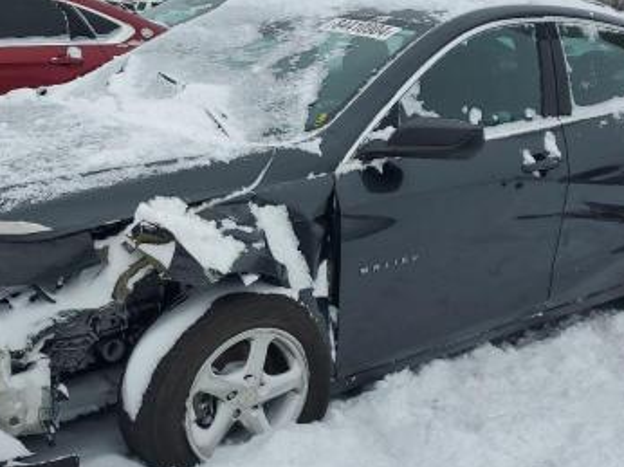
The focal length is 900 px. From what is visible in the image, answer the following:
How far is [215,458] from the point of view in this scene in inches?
119

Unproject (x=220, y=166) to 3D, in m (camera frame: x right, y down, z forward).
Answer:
(-0.31, -0.23, 3.05)

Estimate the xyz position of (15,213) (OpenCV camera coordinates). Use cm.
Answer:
(-90, -6, 267)

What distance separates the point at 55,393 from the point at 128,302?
0.39 m

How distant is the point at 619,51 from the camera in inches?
177

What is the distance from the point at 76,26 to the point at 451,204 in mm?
4317

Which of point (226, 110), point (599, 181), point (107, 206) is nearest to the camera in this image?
point (107, 206)

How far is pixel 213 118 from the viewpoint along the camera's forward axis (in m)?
3.41

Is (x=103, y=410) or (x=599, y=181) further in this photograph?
(x=599, y=181)

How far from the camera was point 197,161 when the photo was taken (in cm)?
304

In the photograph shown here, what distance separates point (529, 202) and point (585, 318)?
3.84ft

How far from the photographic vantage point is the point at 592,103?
4.23 m

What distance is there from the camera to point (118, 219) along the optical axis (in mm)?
2784

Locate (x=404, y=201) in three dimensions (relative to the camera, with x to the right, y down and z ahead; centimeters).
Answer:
(34, -12, 337)

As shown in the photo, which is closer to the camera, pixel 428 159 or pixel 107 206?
pixel 107 206

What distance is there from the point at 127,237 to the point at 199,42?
61.9 inches

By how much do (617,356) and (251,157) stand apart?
217 centimetres

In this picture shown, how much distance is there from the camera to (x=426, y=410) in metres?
3.57

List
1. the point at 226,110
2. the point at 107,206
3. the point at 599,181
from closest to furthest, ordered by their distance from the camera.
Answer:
the point at 107,206
the point at 226,110
the point at 599,181

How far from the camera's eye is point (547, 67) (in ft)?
13.3

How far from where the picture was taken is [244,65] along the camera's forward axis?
3.72m

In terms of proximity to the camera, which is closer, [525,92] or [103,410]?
[103,410]

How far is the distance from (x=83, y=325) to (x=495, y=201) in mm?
1778
